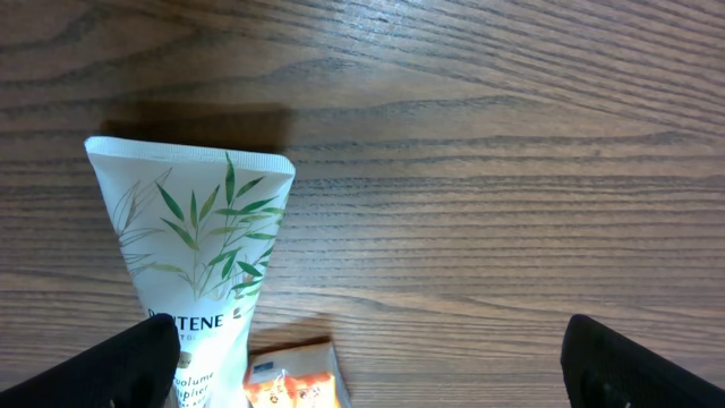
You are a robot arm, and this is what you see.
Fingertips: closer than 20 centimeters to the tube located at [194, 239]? yes
